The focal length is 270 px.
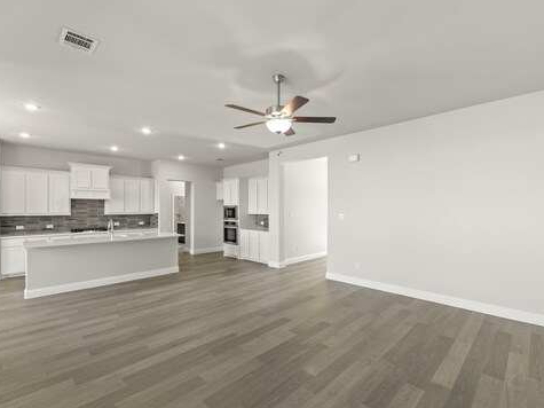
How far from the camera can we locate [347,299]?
4182 mm

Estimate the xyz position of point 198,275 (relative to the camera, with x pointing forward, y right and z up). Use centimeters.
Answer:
(583, -154, -154)

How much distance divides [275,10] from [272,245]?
17.5ft

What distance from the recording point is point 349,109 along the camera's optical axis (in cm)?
390

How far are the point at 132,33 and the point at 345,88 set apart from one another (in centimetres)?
221

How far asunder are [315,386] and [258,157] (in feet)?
20.7

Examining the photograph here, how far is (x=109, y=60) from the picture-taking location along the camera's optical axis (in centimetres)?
272

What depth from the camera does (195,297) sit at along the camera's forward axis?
437 cm

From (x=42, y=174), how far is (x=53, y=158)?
0.62 metres

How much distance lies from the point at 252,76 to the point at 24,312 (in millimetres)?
4326

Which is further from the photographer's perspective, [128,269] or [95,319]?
[128,269]

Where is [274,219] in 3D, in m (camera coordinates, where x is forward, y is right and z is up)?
(6.67, 0.07, -0.39)

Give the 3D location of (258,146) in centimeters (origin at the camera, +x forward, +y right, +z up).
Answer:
(617, -29, 127)

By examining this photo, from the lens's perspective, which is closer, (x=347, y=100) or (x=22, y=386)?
(x=22, y=386)

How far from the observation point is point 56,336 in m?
3.06

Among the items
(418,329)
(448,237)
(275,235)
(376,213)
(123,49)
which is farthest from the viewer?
(275,235)

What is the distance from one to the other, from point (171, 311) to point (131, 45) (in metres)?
3.17

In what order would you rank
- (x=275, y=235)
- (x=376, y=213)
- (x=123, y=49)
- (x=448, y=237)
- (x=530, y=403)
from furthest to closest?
(x=275, y=235), (x=376, y=213), (x=448, y=237), (x=123, y=49), (x=530, y=403)

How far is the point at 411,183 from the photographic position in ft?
14.2

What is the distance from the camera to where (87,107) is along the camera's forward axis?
3.96 m

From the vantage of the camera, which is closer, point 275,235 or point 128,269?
point 128,269

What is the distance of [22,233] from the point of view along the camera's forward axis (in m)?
6.28

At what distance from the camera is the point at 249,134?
5.23 metres
